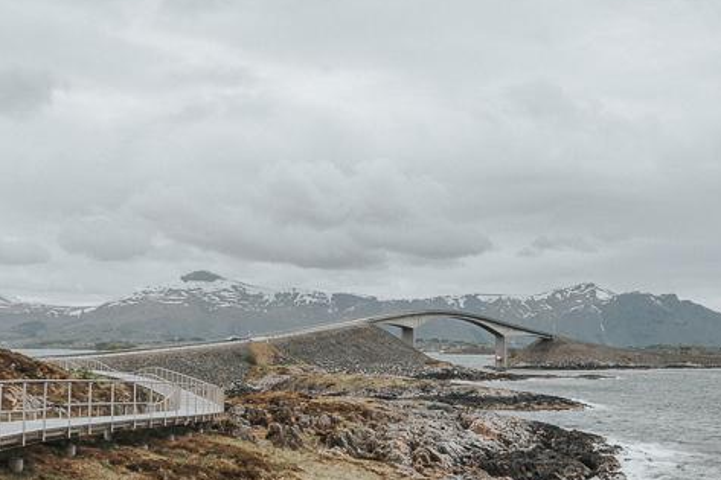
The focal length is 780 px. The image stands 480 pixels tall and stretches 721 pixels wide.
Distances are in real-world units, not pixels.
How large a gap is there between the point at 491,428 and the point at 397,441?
38.4 ft

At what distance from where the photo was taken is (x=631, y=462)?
167 ft

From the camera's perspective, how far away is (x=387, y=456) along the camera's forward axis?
44.3 metres

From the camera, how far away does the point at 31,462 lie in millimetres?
23972

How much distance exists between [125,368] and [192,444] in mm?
43395

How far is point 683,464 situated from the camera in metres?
50.9

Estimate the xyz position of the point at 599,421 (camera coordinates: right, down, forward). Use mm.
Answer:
(23218, 18024, 76364)

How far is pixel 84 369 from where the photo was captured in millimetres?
50502

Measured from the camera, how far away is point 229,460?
31570mm

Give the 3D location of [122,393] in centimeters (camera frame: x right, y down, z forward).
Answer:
(-1280, 832, 4012)

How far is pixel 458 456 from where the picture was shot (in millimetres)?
48010

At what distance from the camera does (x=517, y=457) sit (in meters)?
49.6

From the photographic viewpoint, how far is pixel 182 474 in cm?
2767

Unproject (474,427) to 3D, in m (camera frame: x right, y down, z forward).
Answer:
(8.16, 13.69, 55.56)

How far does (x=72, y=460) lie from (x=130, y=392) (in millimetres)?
17390
